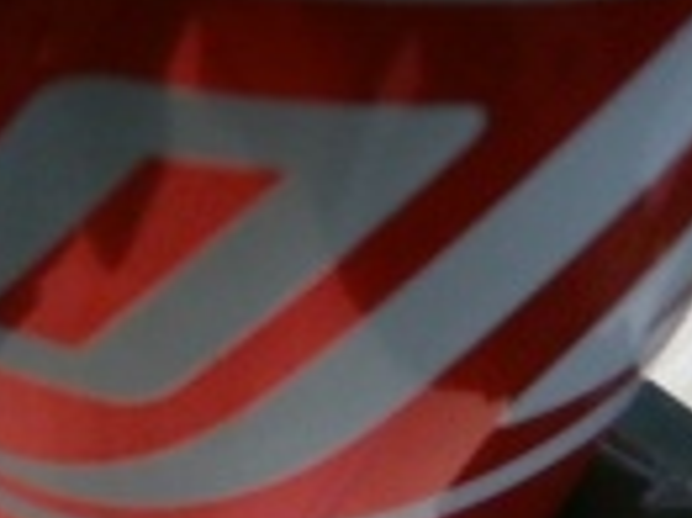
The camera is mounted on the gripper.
Could you check if the spot at pixel (23, 393) is closer to the camera than 100 mm?
=> Yep.
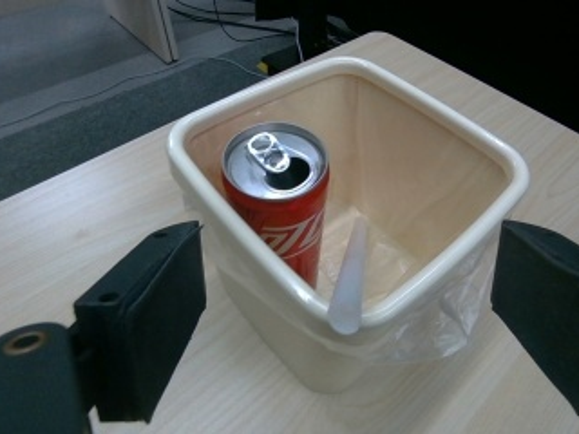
Could you check if the spot at pixel (379, 125) is closer to the camera than 600 mm?
=> Yep.
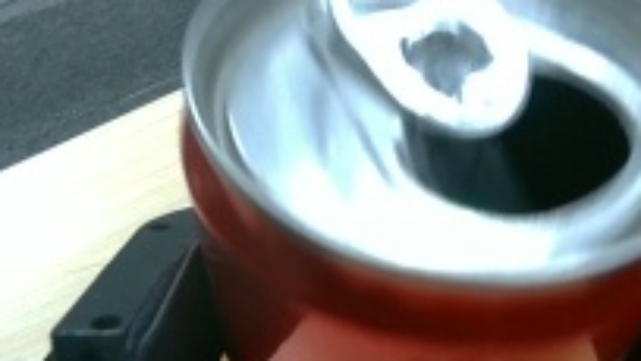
Could you check if the spot at pixel (83, 58) is closer to the camera than 3100 mm?
=> Yep.
